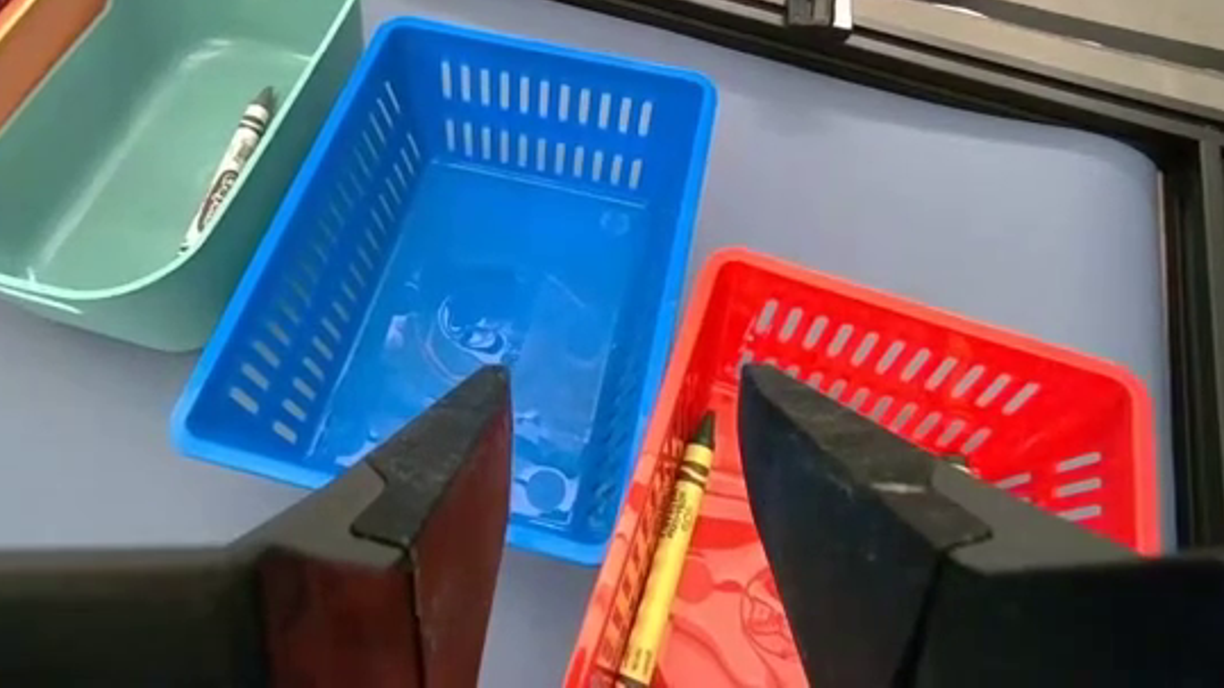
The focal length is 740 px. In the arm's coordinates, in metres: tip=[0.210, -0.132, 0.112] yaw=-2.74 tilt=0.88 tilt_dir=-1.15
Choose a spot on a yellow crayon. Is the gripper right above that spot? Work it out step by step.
Yellow crayon: pixel (652, 609)
Spot straight below the gripper: (618, 505)
Offset right in the picture ≈ 0.010 m
Offset up in the picture ≈ -0.017 m
Picture right, in the arm's axes = (cos(yaw), sin(yaw)) = (cos(-2.74), sin(-2.74)) = (-0.920, -0.391)
Picture up, in the arm's axes = (-sin(yaw), cos(yaw)) = (0.391, -0.920)
Move = offset right × picture right + offset up × picture up = 0.010 × (-0.920, -0.391) + (-0.017) × (0.391, -0.920) = (-0.016, 0.012) m
New position = tip + move = (0.210, -0.132) + (-0.016, 0.012) = (0.194, -0.120) m
Length of the move = √((-0.016)² + 0.012²) = 0.02000 m
Lined up (within 0.02 m)? 0.02000 ≥ 0.02, so no
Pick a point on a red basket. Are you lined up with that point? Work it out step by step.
Red basket: pixel (991, 396)
Spot straight below the gripper: (618, 505)
Offset right in the picture ≈ 0.105 m
Offset up in the picture ≈ 0.034 m
Picture right, in the arm's axes = (cos(yaw), sin(yaw)) = (cos(-2.74), sin(-2.74)) = (-0.920, -0.391)
Picture up, in the arm's axes = (-sin(yaw), cos(yaw)) = (0.391, -0.920)
Move = offset right × picture right + offset up × picture up = 0.105 × (-0.920, -0.391) + 0.034 × (0.391, -0.920) = (-0.083, -0.072) m
New position = tip + move = (0.210, -0.132) + (-0.083, -0.072) = (0.127, -0.204) m
Length of the move = √((-0.083)² + (-0.072)²) = 0.110 m
Lined up (within 0.02 m)? 0.110 ≥ 0.02, so no
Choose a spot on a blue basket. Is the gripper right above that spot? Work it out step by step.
Blue basket: pixel (478, 244)
Spot straight below the gripper: (618, 505)
Offset right in the picture ≈ -0.045 m
Offset up in the picture ≈ 0.104 m
Picture right, in the arm's axes = (cos(yaw), sin(yaw)) = (cos(-2.74), sin(-2.74)) = (-0.920, -0.391)
Picture up, in the arm's axes = (-sin(yaw), cos(yaw)) = (0.391, -0.920)
Move = offset right × picture right + offset up × picture up = -0.045 × (-0.920, -0.391) + 0.104 × (0.391, -0.920) = (0.082, -0.078) m
New position = tip + move = (0.210, -0.132) + (0.082, -0.078) = (0.292, -0.210) m
Length of the move = √(0.082² + (-0.078)²) = 0.113 m
Lined up (within 0.02 m)? 0.113 ≥ 0.02, so no
